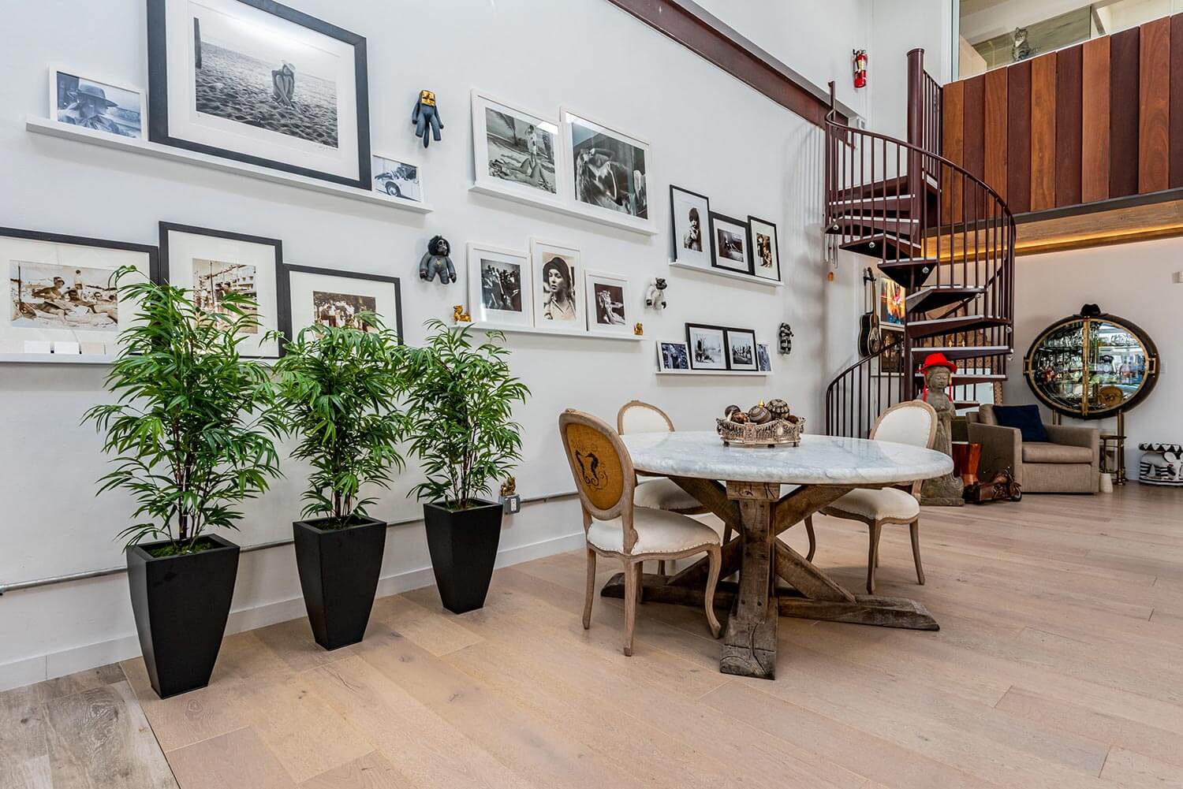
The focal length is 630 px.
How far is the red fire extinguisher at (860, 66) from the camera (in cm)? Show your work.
Edge pixels: (859, 49), (859, 88)
Real size ≈ 41.7 cm
Apparent size = 88 - 49 = 39 px
Depth = focal length * real size / apparent size = 630 * 41.7 / 39 = 673.6 cm
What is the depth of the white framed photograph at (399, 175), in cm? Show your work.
Edge pixels: (371, 172), (421, 186)
Real size ≈ 24.2 cm
Apparent size = sqrt((421 - 371)^2 + (186 - 172)^2) = 52 px
Depth = focal length * real size / apparent size = 630 * 24.2 / 52 = 293.2 cm
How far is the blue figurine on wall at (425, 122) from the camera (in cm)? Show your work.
Edge pixels: (421, 90), (435, 141)
Real size ≈ 25.4 cm
Apparent size = sqrt((435 - 421)^2 + (141 - 90)^2) = 53 px
Depth = focal length * real size / apparent size = 630 * 25.4 / 53 = 301.9 cm
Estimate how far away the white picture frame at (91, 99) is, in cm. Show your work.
Edge pixels: (50, 94), (145, 120)
Real size ≈ 34.5 cm
Apparent size = sqrt((145 - 50)^2 + (120 - 94)^2) = 98 px
Depth = focal length * real size / apparent size = 630 * 34.5 / 98 = 221.8 cm
